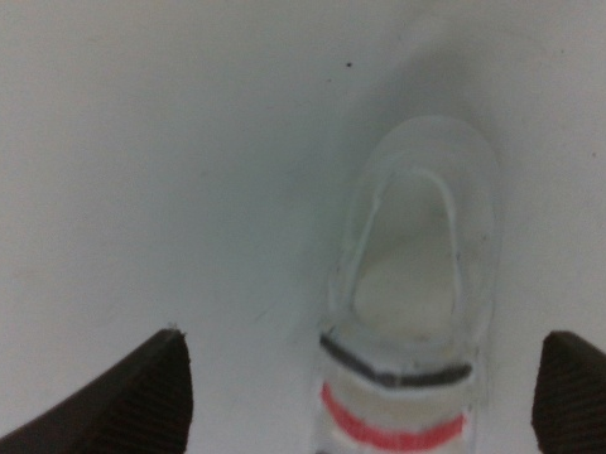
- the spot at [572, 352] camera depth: 104 mm
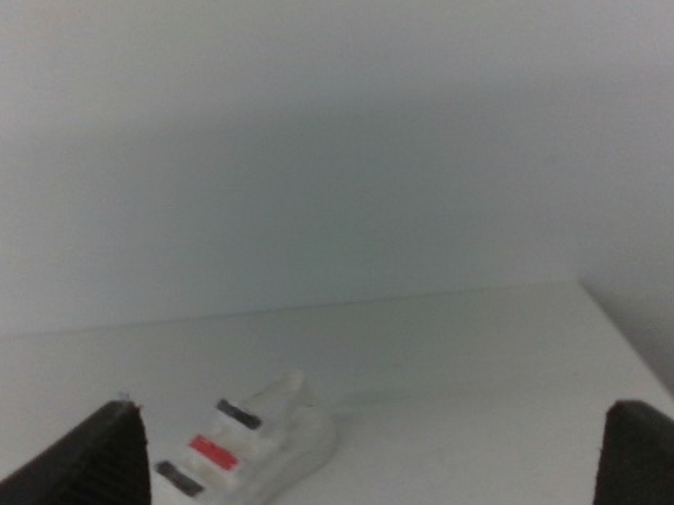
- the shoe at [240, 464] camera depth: 409 mm
